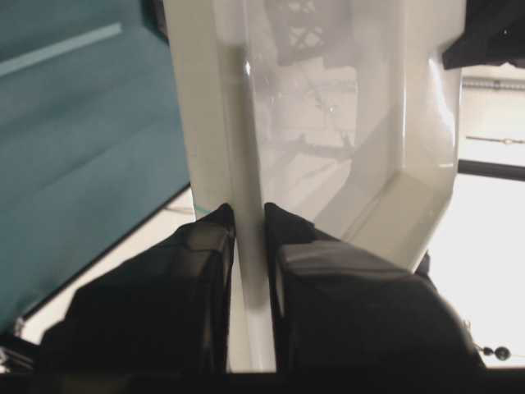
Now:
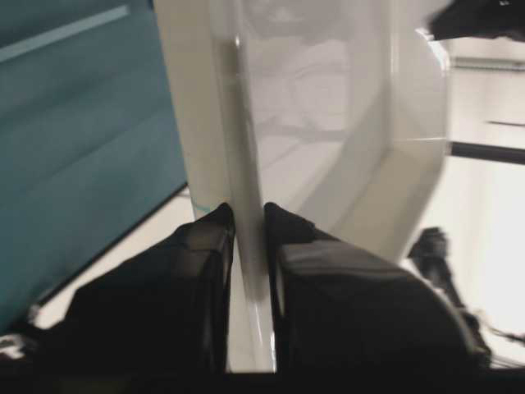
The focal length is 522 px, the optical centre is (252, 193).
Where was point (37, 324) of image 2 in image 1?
[23, 337]
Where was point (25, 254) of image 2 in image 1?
[12, 266]
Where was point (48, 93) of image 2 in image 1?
[37, 108]
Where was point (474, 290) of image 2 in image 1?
[457, 304]
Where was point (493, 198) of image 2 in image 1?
[474, 212]
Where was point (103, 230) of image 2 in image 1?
[90, 243]
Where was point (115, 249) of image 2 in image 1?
[101, 263]
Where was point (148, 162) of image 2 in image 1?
[135, 175]
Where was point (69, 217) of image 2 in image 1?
[56, 230]
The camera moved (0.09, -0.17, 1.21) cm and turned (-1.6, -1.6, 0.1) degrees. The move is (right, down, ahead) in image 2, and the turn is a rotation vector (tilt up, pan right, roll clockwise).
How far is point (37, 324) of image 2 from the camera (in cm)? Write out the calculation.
In image 1: (23, 337)
Lens distortion: small
With the camera's turn undone = (23, 337) rotated by (1.6, 1.6, -0.1) degrees = (42, 320)
Parallax in x = 42 − 37 = 5 px, too small to triangulate
Depth by eye ≈ 63.3 cm
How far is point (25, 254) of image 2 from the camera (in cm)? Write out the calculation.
In image 1: (12, 266)
Lens distortion: small
With the camera's turn undone = (12, 266) rotated by (1.6, 1.6, -0.1) degrees = (30, 251)
Parallax in x = 30 − 25 = 5 px, too small to triangulate
Depth by eye ≈ 60.3 cm
